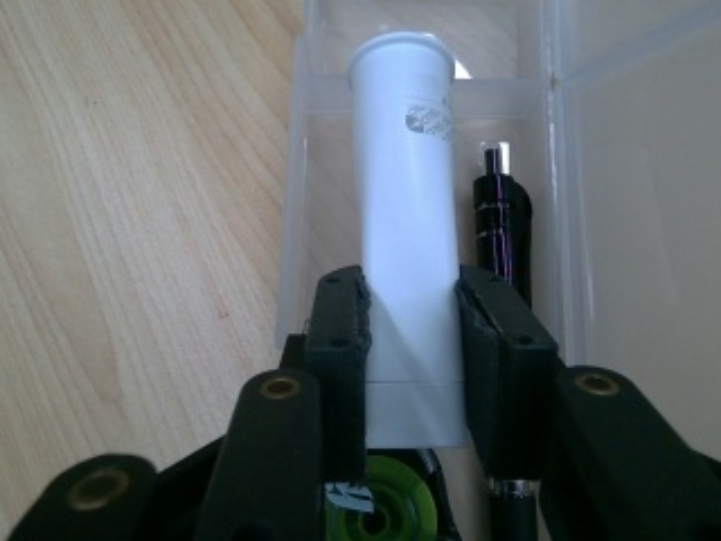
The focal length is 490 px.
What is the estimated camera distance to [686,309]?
142 millimetres

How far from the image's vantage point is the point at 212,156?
153 mm

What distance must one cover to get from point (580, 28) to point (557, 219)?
0.216ft

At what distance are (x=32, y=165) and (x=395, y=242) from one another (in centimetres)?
13.2

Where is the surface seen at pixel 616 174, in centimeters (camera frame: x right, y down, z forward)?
(7.9, -3.0, 14.9)

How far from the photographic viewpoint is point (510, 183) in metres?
0.137

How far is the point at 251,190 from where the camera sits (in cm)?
15.1

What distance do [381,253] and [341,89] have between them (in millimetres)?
91

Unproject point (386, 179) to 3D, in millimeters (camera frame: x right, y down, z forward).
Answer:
(4, -16, 84)

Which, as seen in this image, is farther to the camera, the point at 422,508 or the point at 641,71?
the point at 641,71

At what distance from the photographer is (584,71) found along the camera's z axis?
155 millimetres

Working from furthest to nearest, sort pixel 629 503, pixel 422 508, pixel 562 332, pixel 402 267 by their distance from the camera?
pixel 562 332
pixel 422 508
pixel 402 267
pixel 629 503

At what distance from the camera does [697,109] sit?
0.153 meters

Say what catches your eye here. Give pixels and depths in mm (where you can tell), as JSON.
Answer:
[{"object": "clear plastic box", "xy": [566, 170]}, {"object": "white tube", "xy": [406, 213], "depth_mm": 82}, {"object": "black pen", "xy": [501, 213], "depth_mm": 136}]

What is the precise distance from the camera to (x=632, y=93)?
0.154 m

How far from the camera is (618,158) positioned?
0.150m

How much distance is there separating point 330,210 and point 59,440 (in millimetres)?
101

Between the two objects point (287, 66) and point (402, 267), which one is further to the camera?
point (287, 66)
